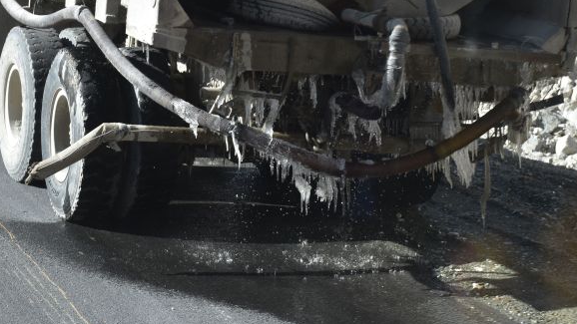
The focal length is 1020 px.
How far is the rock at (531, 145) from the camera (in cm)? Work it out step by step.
Edge pixels: (522, 145), (544, 145)
Real span ≈ 18.4 cm
Apparent span = 544 - 522 = 22 px
Distance from the camera = focal length * real span / apparent span = 1020 * 18.4 / 22 = 853.1 cm
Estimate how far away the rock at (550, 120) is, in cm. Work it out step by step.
Edge pixels: (540, 119), (563, 119)
Real span ≈ 20.6 cm
Apparent span = 563 - 540 = 23 px
Distance from the camera = focal length * real span / apparent span = 1020 * 20.6 / 23 = 913.6 cm
